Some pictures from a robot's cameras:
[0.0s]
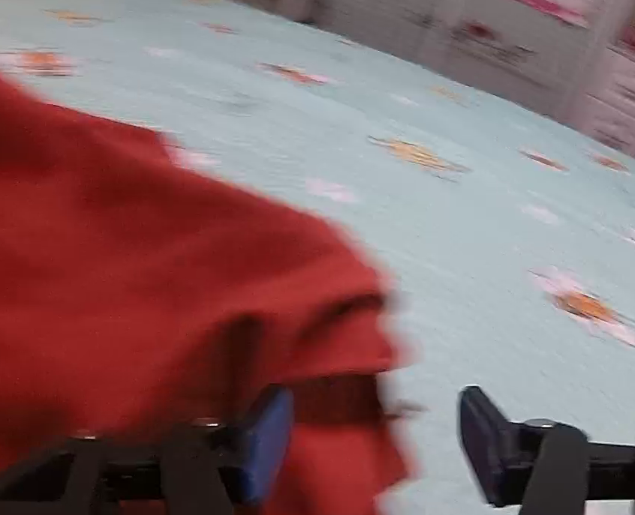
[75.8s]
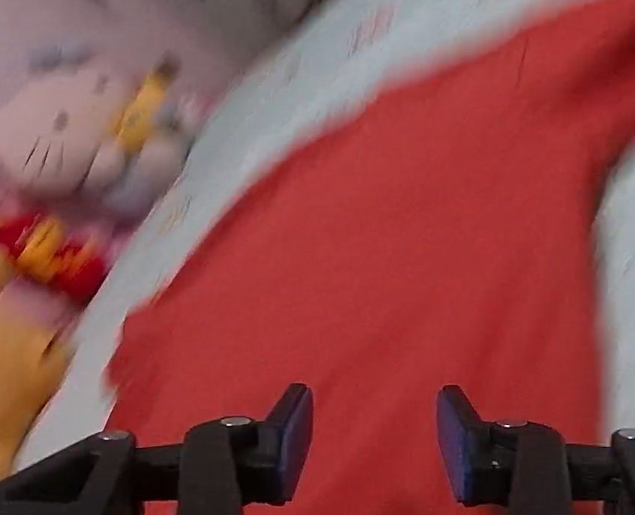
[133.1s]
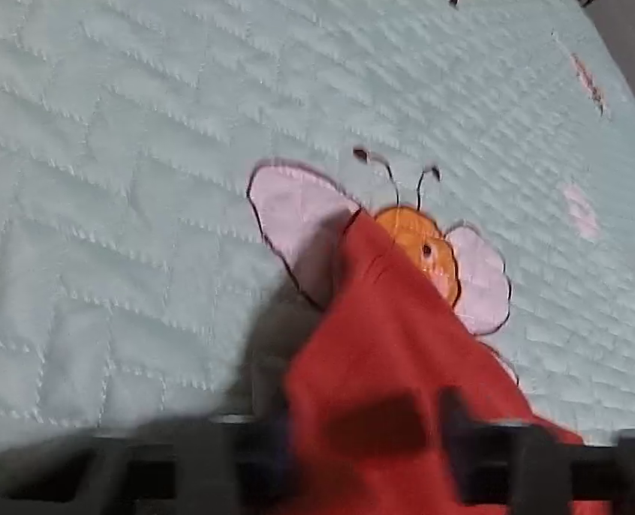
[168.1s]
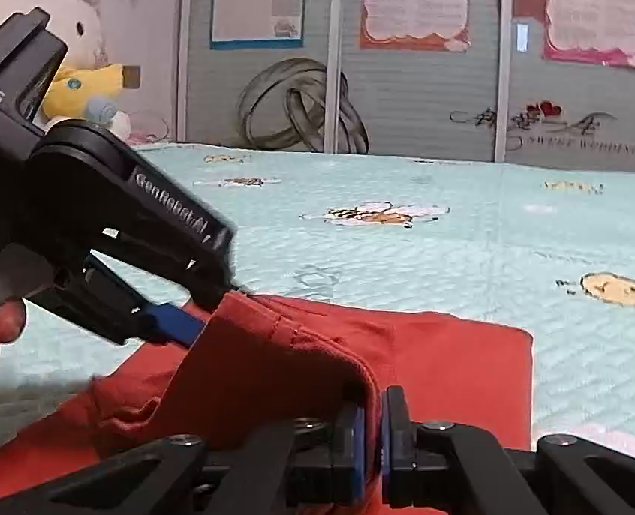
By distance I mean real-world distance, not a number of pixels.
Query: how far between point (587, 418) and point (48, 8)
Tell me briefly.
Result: Just about 52.2 inches.
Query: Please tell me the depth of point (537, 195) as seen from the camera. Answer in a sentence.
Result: It's 33.4 inches away.
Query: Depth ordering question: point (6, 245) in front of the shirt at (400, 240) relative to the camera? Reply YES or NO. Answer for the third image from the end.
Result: NO.
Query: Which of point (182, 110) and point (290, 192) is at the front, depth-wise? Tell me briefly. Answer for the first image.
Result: point (290, 192)
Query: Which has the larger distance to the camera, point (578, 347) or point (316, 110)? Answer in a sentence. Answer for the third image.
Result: Point (578, 347) is the more distant one.
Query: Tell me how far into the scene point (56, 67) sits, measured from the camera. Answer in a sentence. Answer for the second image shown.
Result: The depth is 56.7 inches.
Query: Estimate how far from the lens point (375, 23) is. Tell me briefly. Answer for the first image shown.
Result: 93.6 inches or so.
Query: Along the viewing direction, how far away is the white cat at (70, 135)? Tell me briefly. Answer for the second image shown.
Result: 52.7 inches, roughly.
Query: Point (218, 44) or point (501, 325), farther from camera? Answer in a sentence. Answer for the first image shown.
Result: Point (218, 44) is deeper.
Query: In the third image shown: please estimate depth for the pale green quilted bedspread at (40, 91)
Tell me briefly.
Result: Close to 5.3 inches.
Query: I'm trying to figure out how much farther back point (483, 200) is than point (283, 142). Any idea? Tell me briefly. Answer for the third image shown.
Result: Close to 3.8 inches.
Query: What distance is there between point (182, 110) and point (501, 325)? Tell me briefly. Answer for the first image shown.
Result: Close to 18.7 inches.
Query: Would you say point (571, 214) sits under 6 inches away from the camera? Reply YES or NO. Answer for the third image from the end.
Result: NO.
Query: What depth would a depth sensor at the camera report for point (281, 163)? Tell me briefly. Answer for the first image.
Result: 25.5 inches or so.
